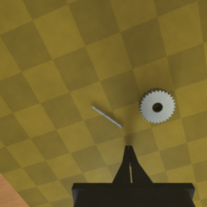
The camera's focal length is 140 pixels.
what is distance of the gear at (159, 111) to the camera
A. 5.1 in
B. 2.7 in
C. 9.8 in
D. 1.4 in
Answer: A.
Along the viewing direction, how far away is the point at (125, 114)?
A. 3.4 in
B. 9.7 in
C. 5.7 in
Answer: C.
Estimate how far from the lens the point at (112, 101) is.
A. 1.9 in
B. 5.6 in
C. 3.3 in
D. 1.1 in
Answer: B.
Compute the norm of the vector from the gear at (159, 111) to the point at (142, 78).
A. 2.7 in
B. 0.7 in
C. 1.4 in
D. 0.4 in
Answer: C.
